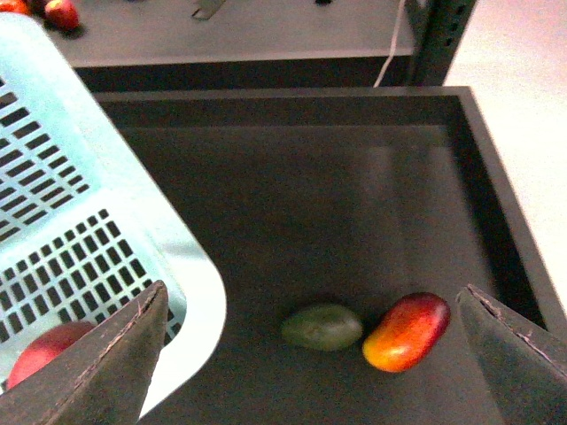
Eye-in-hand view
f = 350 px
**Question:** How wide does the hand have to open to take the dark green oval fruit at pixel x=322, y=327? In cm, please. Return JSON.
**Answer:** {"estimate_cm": 5.4}

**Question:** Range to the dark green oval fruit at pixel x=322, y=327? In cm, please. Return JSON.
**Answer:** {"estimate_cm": 42.1}

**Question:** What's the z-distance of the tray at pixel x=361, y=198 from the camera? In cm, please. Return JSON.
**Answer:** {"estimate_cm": 58.4}

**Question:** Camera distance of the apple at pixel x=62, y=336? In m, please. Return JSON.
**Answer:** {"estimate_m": 0.287}

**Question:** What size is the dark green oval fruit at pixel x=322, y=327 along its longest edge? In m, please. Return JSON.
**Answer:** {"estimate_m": 0.097}

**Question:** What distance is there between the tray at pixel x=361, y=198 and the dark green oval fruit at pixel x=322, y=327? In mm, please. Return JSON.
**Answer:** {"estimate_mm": 244}

